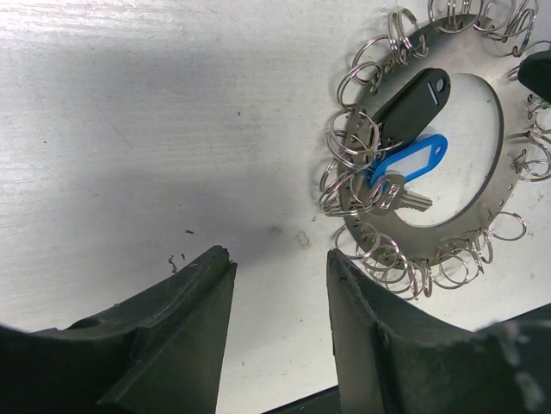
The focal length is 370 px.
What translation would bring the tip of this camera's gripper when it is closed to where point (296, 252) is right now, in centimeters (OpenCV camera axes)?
(1.0, 0.4, 3.7)

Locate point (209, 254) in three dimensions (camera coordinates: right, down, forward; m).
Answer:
(-0.023, 0.017, 0.133)

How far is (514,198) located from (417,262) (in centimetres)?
8.6

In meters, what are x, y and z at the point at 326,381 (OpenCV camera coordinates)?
(0.032, 0.109, 0.230)

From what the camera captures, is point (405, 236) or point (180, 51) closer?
point (180, 51)

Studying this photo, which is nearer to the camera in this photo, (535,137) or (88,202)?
(88,202)

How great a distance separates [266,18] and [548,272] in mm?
305

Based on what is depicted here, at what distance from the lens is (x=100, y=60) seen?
0.417ft

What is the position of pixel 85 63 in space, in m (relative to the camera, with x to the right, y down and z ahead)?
(-0.063, -0.048, 0.126)

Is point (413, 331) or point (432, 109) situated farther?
point (432, 109)

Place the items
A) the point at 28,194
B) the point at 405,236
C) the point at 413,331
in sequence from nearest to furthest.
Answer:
the point at 413,331 < the point at 28,194 < the point at 405,236

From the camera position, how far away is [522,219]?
0.834 ft

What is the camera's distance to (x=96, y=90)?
130 millimetres

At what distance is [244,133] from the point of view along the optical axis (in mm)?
155

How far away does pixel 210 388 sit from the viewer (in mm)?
112

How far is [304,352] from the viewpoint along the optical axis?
0.213 m

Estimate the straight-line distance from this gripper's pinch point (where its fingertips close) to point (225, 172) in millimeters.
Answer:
40

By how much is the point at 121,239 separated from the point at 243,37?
91mm

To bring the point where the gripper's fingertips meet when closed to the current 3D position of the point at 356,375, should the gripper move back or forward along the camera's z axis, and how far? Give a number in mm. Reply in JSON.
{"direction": "back", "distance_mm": 73}

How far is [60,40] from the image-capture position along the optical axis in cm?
12.1

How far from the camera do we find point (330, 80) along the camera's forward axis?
162 mm

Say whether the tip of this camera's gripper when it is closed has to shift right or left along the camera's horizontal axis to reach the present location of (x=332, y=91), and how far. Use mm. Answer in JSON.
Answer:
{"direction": "right", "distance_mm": 25}

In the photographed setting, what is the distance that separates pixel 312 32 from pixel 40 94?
0.102 m

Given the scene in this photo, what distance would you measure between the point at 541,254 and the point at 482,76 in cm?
17.1

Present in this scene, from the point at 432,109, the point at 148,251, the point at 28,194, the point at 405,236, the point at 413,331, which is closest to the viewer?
the point at 413,331

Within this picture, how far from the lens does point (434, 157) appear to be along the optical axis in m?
0.196

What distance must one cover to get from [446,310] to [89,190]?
0.235 metres
